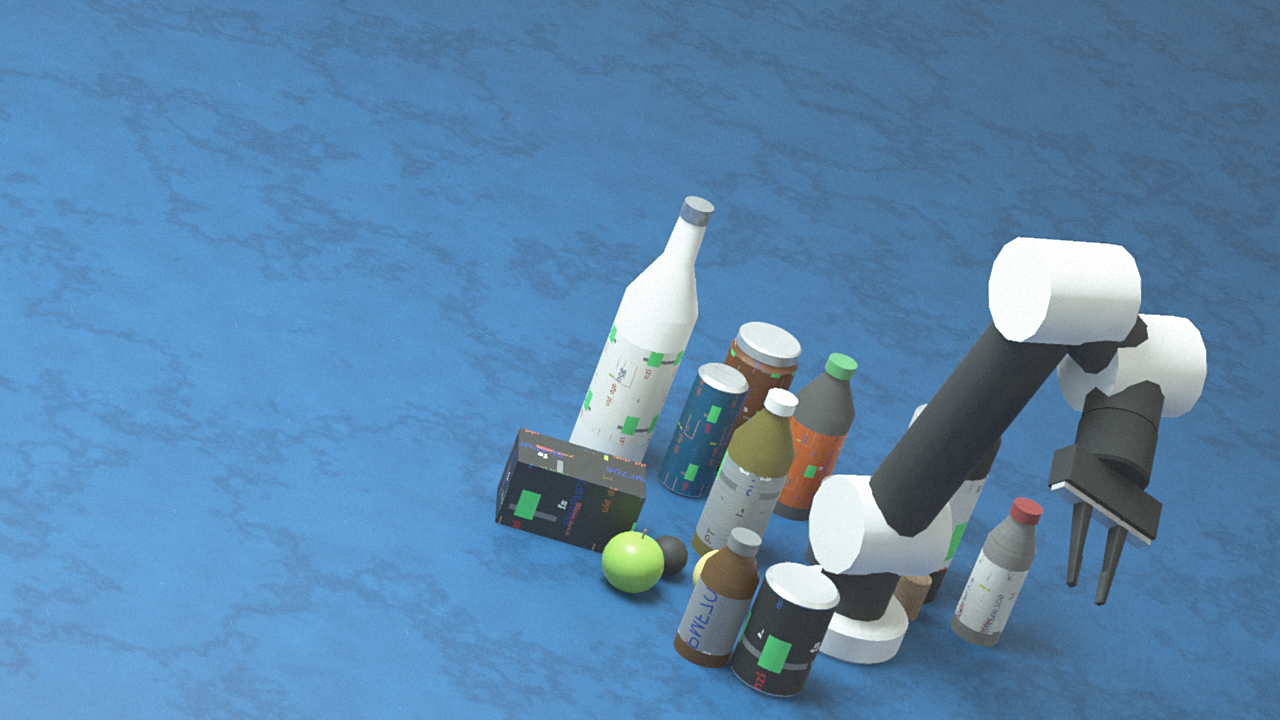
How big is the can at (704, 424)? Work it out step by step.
Actual size ~ 14.2 cm
Edges: (677, 494), (728, 366)
Apparent size = sqrt((728 - 677)**2 + (494 - 366)**2) = 138 px
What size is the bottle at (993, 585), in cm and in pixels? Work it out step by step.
Actual size ~ 16.0 cm
Edges: (969, 642), (1031, 500)
Apparent size = sqrt((1031 - 969)**2 + (642 - 500)**2) = 155 px
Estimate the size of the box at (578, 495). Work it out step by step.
Actual size ~ 13.7 cm
Edges: (503, 474), (639, 513)
Apparent size = sqrt((639 - 503)**2 + (513 - 474)**2) = 141 px
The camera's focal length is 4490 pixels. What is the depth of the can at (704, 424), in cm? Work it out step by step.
Distance = focal length * actual size / apparent size = 4490 * 14.2 / 138 = 462.0 cm
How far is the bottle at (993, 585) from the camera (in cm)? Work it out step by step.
Distance = focal length * actual size / apparent size = 4490 * 16.0 / 155 = 463.5 cm
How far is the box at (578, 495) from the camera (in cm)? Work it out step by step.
Distance = focal length * actual size / apparent size = 4490 * 13.7 / 141 = 436.3 cm
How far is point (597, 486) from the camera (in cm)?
434.6
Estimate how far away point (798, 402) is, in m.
4.528
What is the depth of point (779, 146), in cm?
536.9
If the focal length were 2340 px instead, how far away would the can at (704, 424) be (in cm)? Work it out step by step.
Distance = focal length * actual size / apparent size = 2340 * 14.2 / 138 = 240.8 cm
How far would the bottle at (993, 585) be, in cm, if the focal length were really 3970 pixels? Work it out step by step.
Distance = focal length * actual size / apparent size = 3970 * 16.0 / 155 = 409.8 cm
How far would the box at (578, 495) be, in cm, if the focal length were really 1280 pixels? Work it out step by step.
Distance = focal length * actual size / apparent size = 1280 * 13.7 / 141 = 124.4 cm
